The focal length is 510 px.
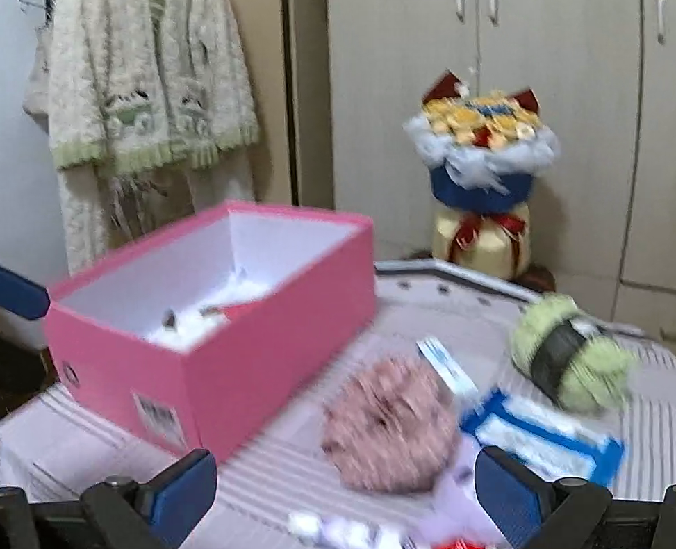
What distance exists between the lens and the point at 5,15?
1270mm

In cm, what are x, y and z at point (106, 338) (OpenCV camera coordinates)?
(-17.4, 4.5, 36.1)

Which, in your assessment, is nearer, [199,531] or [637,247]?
[199,531]

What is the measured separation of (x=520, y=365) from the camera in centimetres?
46.5

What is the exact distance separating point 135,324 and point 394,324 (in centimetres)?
28.8

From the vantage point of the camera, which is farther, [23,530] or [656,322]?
[656,322]

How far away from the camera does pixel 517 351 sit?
462mm

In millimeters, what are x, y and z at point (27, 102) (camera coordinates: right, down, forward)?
(-1018, -603, 1432)

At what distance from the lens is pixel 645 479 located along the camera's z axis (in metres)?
0.337

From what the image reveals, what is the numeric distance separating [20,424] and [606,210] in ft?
3.669

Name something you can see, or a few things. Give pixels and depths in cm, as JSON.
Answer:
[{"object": "pink box", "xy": [240, 346], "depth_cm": 37.3}, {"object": "toothpaste tube", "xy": [386, 544], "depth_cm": 28.7}, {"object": "pink fuzzy scrunchie", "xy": [390, 426], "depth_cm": 35.9}, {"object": "green yarn ball", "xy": [570, 356], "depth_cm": 40.3}]

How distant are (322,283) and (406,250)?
825mm

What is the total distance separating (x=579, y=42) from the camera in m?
0.926

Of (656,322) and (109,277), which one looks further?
(656,322)

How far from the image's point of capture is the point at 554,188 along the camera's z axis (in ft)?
3.490

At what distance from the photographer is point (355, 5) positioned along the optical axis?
1.105 meters

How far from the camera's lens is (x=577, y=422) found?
0.408 meters

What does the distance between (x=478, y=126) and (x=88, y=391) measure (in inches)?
28.86
